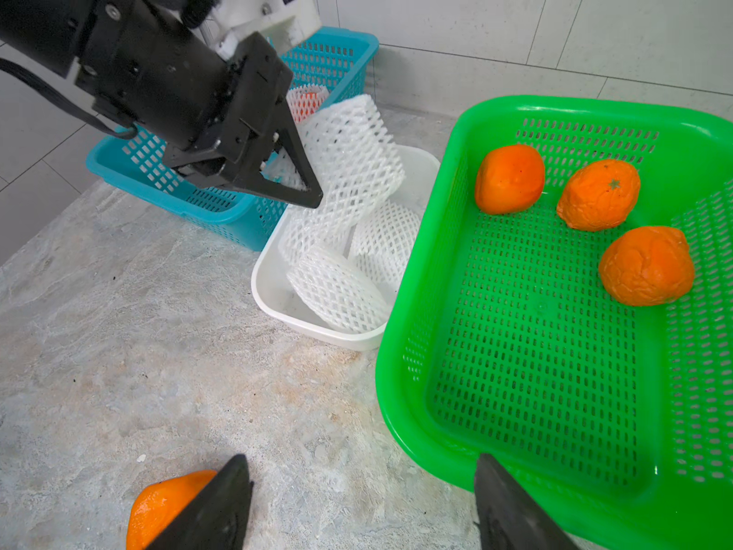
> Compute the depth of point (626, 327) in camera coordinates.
12.3 inches.
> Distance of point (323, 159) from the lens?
10.3 inches.
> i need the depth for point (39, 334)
15.6 inches.
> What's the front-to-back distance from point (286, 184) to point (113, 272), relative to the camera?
7.2 inches.
